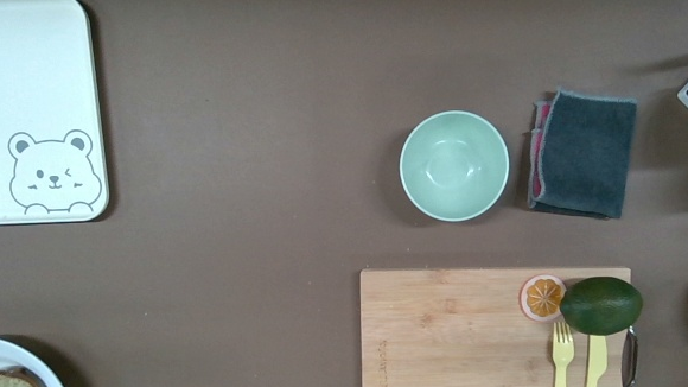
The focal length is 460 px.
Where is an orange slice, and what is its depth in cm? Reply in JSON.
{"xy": [542, 293], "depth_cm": 55.6}
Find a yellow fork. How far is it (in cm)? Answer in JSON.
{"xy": [562, 348], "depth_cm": 55.9}
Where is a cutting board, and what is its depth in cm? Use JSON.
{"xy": [452, 347], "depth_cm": 57.3}
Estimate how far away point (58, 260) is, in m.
0.59
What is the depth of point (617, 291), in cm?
50.2
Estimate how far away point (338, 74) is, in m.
0.55
